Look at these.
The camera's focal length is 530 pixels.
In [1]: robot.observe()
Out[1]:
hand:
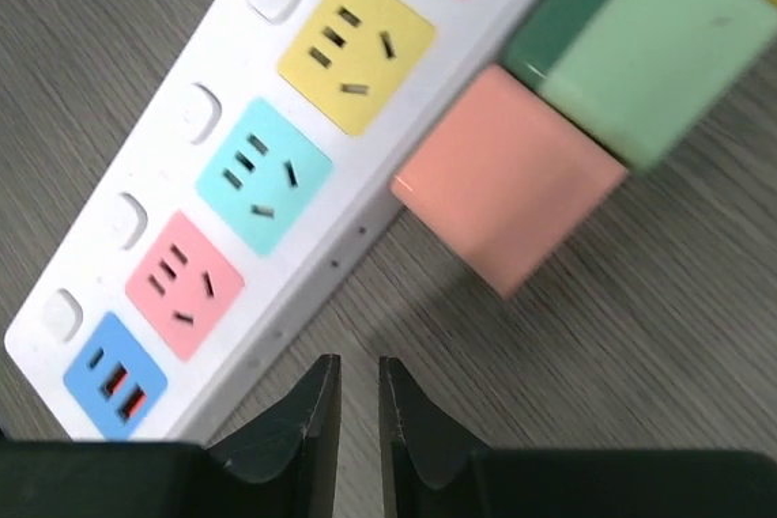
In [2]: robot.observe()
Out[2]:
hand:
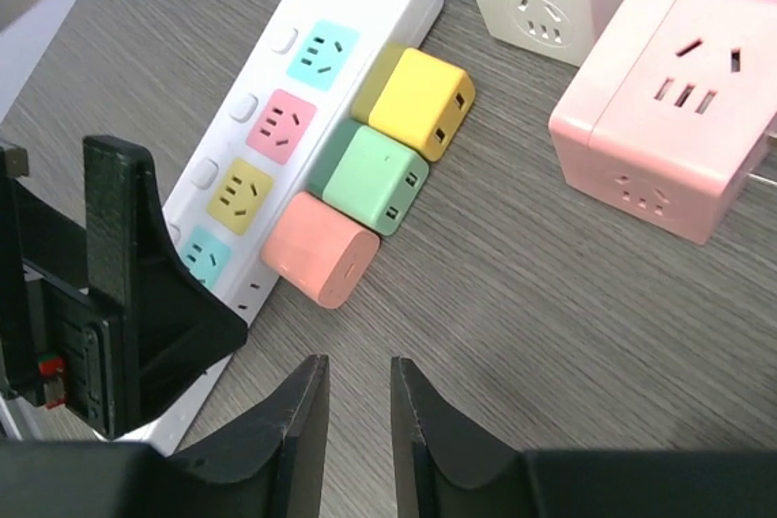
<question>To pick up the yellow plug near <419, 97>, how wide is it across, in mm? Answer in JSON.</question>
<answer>{"estimate_mm": 39}</answer>
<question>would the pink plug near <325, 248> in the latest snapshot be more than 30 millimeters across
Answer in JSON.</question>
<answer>{"estimate": true}</answer>
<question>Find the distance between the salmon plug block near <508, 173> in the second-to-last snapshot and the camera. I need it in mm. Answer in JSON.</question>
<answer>{"estimate_mm": 128}</answer>
